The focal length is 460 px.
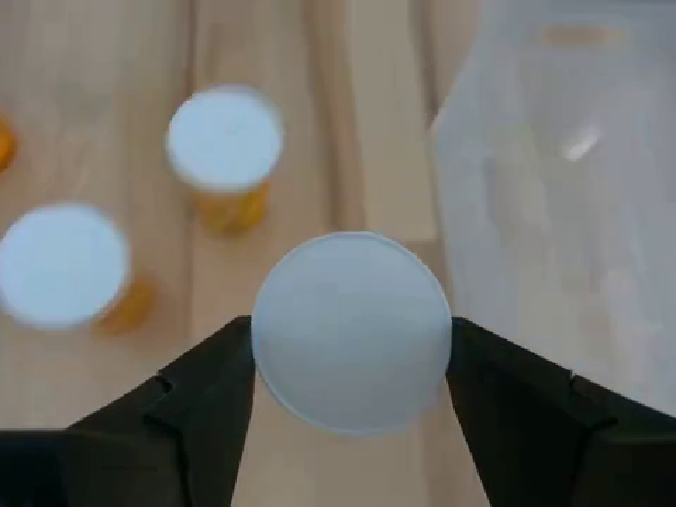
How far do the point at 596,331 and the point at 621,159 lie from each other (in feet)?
0.381

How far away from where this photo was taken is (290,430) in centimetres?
21.9

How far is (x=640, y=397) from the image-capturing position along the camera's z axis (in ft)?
0.848

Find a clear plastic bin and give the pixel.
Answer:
[597,197]

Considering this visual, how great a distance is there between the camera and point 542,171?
0.941 ft

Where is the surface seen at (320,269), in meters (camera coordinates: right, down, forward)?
(-0.004, 0.004, 0.102)

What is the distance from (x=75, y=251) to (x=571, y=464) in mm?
161

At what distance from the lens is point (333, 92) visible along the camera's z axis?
27.4 centimetres

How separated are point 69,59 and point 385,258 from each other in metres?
0.242

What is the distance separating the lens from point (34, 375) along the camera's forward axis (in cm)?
20.2

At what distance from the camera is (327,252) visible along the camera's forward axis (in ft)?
0.339

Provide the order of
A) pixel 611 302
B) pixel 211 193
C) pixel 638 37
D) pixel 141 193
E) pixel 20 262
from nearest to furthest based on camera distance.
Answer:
pixel 20 262 < pixel 211 193 < pixel 141 193 < pixel 611 302 < pixel 638 37

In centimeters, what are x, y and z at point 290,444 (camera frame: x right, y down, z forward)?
(-2.3, 9.2, 21.7)

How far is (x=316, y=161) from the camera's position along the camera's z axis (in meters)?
0.259

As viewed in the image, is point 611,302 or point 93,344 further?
point 611,302

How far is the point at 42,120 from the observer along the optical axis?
0.771ft

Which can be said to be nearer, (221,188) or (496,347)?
(496,347)

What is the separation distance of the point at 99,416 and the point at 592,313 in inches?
10.73
